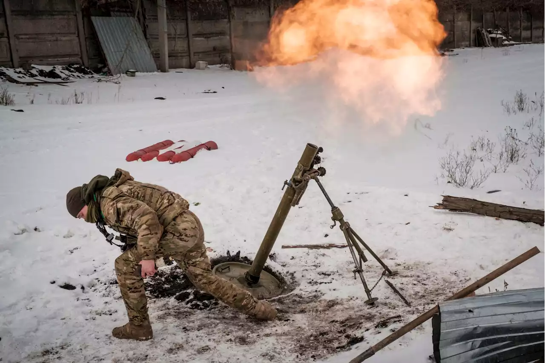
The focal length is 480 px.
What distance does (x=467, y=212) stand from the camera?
6.76m

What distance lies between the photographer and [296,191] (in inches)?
185

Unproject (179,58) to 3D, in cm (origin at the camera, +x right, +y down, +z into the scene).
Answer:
(-364, -483, 1888)

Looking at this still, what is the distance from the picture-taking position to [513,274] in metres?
4.96

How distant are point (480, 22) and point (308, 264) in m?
25.1

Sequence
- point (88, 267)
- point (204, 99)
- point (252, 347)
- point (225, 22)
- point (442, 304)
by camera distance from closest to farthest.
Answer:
point (442, 304)
point (252, 347)
point (88, 267)
point (204, 99)
point (225, 22)

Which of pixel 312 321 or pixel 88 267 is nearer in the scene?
pixel 312 321

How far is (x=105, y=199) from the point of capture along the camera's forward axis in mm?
3986

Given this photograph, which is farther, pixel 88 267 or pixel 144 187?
pixel 88 267

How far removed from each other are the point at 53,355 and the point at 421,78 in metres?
14.4

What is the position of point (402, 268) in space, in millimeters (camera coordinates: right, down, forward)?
(1510, 1009, 5605)

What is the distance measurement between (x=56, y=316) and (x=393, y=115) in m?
9.16

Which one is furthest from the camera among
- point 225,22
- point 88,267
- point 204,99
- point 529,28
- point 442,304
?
point 529,28

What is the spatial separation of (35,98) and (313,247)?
9.44m

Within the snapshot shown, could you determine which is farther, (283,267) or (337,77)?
(337,77)

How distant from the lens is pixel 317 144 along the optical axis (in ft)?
34.0

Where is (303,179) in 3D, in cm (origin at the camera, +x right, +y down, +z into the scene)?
(30, -2, 461)

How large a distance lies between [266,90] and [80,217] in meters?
11.6

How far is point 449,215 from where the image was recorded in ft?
22.3

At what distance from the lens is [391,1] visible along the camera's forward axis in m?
14.1

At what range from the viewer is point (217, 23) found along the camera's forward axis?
1931 cm

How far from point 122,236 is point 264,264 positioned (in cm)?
181

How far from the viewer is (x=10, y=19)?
14.7 m
